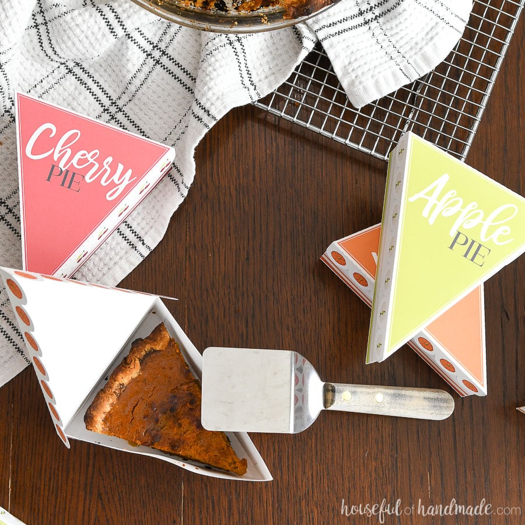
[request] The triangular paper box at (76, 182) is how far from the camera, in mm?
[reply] 634
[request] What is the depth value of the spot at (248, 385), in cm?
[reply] 62.0
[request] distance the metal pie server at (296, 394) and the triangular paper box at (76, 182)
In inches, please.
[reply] 8.9
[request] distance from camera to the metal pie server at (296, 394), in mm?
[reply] 629
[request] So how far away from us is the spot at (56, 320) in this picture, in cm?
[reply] 57.3
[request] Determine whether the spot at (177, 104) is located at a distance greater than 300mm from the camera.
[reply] Yes.
